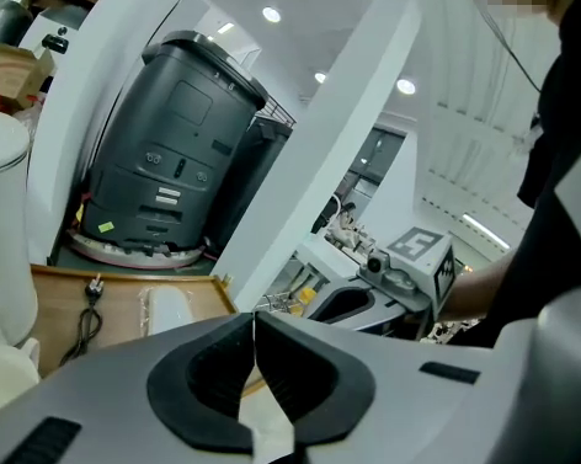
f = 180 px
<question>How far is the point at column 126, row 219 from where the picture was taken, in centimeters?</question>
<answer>The depth is 56.8 centimeters.</answer>
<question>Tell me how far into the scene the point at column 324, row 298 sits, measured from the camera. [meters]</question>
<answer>0.212 meters or so.</answer>
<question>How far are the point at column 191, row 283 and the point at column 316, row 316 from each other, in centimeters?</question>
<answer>Just about 34.9 centimeters.</answer>
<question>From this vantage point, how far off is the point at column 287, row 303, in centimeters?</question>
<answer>Roughly 142.4 centimeters.</answer>
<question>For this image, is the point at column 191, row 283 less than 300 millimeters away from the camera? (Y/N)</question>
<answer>N.</answer>
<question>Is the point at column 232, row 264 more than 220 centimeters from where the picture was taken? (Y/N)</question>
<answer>N.</answer>
